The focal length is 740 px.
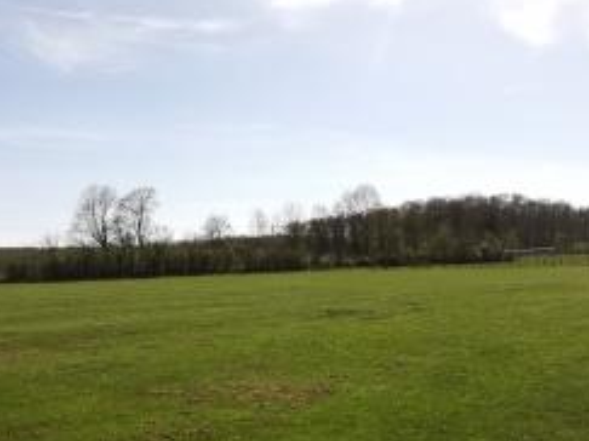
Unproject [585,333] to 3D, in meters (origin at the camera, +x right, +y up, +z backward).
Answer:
(9.64, -3.84, -25.18)

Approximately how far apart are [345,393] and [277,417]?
2.55 m

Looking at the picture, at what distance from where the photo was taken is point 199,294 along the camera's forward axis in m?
49.7

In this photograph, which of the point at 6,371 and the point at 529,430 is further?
the point at 6,371

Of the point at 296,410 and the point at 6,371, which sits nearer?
the point at 296,410

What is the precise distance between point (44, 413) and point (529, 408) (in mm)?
9483

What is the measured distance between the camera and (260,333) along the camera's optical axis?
2607cm

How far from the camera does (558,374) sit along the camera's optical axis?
17.8 m

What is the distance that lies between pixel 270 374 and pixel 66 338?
33.7 ft

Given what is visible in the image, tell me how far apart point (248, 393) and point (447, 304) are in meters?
22.6

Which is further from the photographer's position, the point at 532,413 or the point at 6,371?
the point at 6,371

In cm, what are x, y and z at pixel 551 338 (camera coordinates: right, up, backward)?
(811, -382, -2391)

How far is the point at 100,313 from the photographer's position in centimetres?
3434

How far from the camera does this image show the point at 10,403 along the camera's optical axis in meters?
14.9

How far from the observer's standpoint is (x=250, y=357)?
20589 mm

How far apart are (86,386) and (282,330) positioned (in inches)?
433

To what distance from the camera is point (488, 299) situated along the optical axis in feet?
130

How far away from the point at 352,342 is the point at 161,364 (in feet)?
21.8

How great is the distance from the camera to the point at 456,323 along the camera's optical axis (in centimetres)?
2808

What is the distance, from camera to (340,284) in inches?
2315

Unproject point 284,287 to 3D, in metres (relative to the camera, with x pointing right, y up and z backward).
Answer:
(-0.89, -5.31, -56.91)
